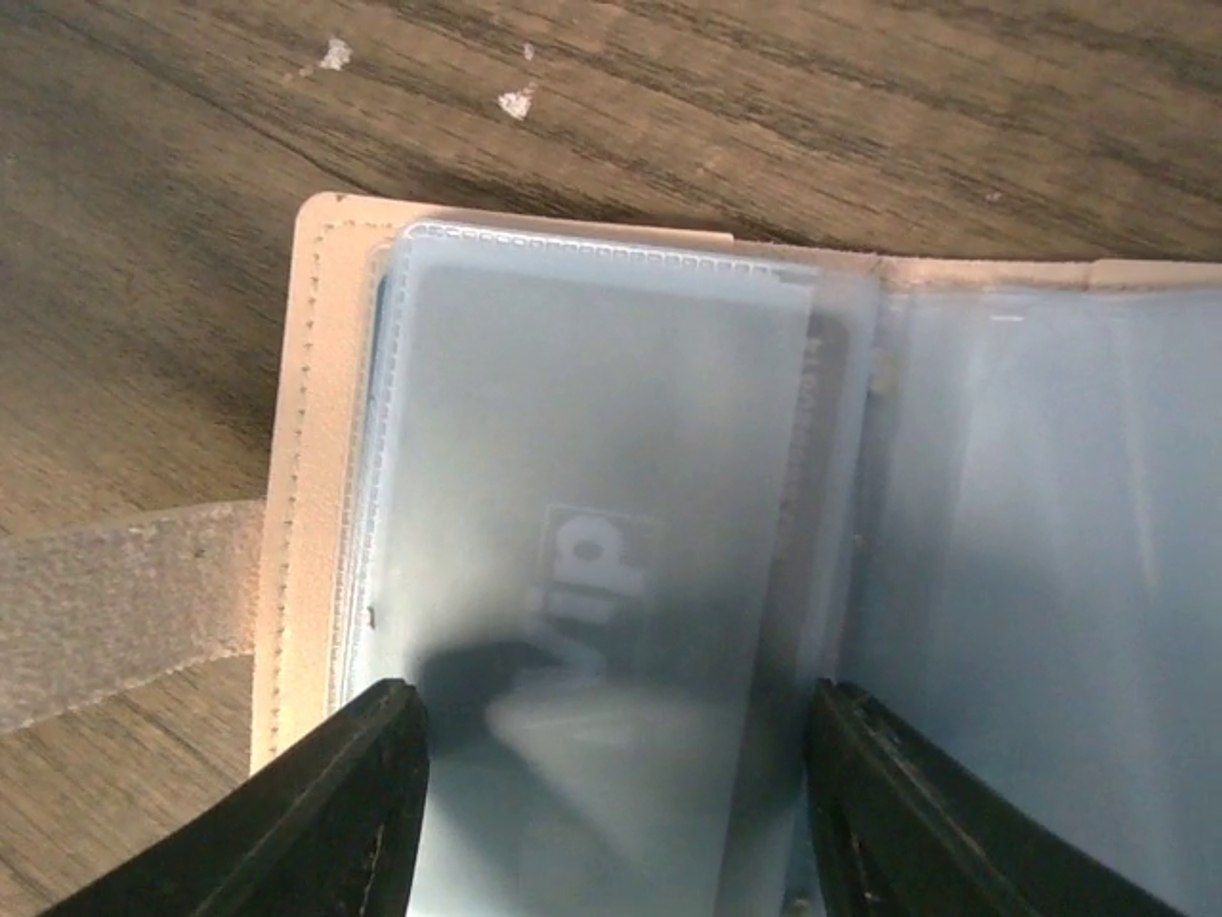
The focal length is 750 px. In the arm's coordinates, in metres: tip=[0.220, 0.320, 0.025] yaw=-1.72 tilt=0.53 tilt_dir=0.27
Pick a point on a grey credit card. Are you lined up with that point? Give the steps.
Grey credit card: pixel (583, 425)
Where the gripper would land: (619, 727)
Gap right in the image ≈ -0.003 m
Gap up in the image ≈ 0.038 m
Image right, in the arm's axes = (cos(yaw), sin(yaw)) = (cos(-1.72), sin(-1.72)) = (-0.149, -0.989)
Image up, in the arm's axes = (-sin(yaw), cos(yaw)) = (0.989, -0.149)
Move = gap right × image right + gap up × image up = -0.003 × (-0.149, -0.989) + 0.038 × (0.989, -0.149) = (0.038, -0.003) m
Goal = tip + move = (0.220, 0.320) + (0.038, -0.003) = (0.258, 0.317) m
Distance to move = √(0.038² + (-0.003)²) = 0.038 m
Lined up (within 0.02 m)? 0.038 ≥ 0.02, so no
